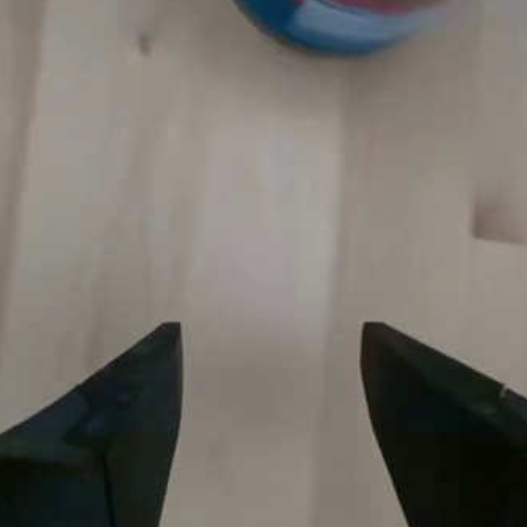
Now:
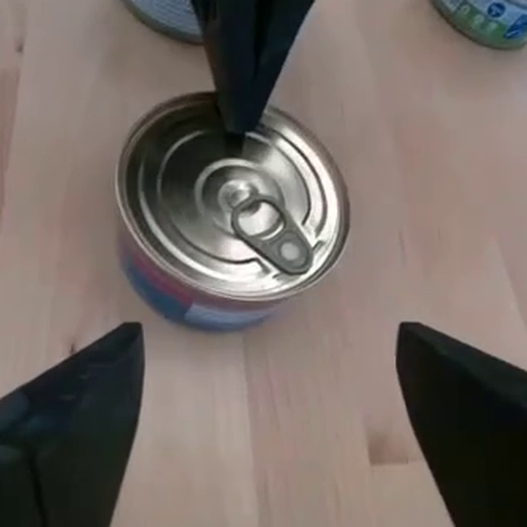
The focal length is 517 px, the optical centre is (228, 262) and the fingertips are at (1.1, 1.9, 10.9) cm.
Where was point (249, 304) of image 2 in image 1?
[384, 0]
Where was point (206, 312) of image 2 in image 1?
[322, 13]
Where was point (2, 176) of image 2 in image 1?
out of view
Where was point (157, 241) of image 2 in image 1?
out of view
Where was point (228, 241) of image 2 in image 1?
out of view
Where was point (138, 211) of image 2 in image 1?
out of view
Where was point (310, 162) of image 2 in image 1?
out of view
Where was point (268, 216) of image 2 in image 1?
out of view
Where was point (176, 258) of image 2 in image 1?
out of view
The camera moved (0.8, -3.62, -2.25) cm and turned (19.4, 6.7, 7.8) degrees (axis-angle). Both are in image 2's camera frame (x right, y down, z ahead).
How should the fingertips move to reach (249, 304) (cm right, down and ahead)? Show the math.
In image 1: (384, 0)
Lens distortion: small
With the camera's turn undone = (384, 0) rotated by (-19.4, -6.7, -7.8) degrees = (286, 185)
Disparity in y = 185 − 304 = -119 px
Pixels from centre = 185 − 262 = -77 px
Depth = (focal length × move down − pixels from centre × move ahead) ÷ disparity = (517 × (-3.62) − (-77) × (-2.25)) ÷ (-119) = (-1871.54 − 173.25) ÷ (-119) = -2044.79 ÷ (-119) = 17.2 cm
Right of the camera = (x − centre x) × depth ÷ focal length = (249 − 228) × 17.2 ÷ 517 = 0.7 cm
Down from the camera = (y − centre y) × depth ÷ focal length = (304 − 262) × 17.2 ÷ 517 = 1.4 cm
From the fingertips = (right, down, depth) − fingertips = (0.7, 1.4, 17.2) − (1.1, 1.9, 10.9) = (-0.4, -0.5, 6.3) cm
Between the fingers? no
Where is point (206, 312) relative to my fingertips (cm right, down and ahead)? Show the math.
In image 1: (322, 13)
Lens distortion: small
With the camera's turn undone = (322, 13) rotated by (-19.4, -6.7, -7.8) degrees = (235, 201)
Disparity in y = 201 − 312 = -111 px
Pixels from centre = 201 − 262 = -61 px
Depth = (focal length × move down − pixels from centre × move ahead) ÷ disparity = (517 × (-3.62) − (-61) × (-2.25)) ÷ (-111) = (-1871.54 − 137.25) ÷ (-111) = -2008.79 ÷ (-111) = 18.1 cm
Right of the camera = (x − centre x) × depth ÷ focal length = (206 − 228) × 18.1 ÷ 517 = -0.8 cm
Down from the camera = (y − centre y) × depth ÷ focal length = (312 − 262) × 18.1 ÷ 517 = 1.8 cm
From the fingertips = (right, down, depth) − fingertips = (-0.8, 1.8, 18.1) − (1.1, 1.9, 10.9) = (-1.9, -0.1, 7.2) cm
Between the fingers? no
